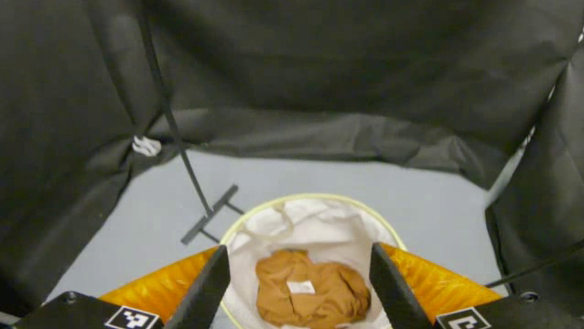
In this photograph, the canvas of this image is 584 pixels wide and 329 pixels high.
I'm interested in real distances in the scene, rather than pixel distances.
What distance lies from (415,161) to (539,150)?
20.33 inches

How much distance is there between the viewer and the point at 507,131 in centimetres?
86.7

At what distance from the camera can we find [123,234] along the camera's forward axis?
0.88 meters

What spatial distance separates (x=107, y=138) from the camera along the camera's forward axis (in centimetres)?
84.6

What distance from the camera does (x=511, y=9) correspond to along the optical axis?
19.33 inches

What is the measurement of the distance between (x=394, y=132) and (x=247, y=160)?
0.57m

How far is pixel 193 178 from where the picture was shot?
0.73 meters

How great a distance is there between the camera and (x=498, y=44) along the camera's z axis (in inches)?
23.53

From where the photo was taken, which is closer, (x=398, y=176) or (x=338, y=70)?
(x=338, y=70)

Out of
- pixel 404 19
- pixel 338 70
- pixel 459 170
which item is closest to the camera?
pixel 404 19

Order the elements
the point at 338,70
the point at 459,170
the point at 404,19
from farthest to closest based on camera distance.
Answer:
the point at 459,170, the point at 338,70, the point at 404,19

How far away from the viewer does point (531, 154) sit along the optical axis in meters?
0.80

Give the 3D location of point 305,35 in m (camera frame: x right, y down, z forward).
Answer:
(0.031, -0.365, 0.656)

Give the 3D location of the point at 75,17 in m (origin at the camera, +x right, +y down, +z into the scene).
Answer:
(-0.643, -0.438, 0.550)

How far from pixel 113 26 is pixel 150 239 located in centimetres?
78.3

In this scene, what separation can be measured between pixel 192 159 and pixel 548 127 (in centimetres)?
134.0

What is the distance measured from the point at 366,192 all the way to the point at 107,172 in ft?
3.19

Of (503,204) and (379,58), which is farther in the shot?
(503,204)

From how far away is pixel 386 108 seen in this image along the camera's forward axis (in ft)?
2.92

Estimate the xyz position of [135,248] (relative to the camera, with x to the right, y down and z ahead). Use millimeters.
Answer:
(-537, 351, 862)

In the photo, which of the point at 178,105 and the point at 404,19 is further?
the point at 178,105

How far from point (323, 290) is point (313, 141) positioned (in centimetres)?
57.7

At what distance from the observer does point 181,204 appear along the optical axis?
0.97 m
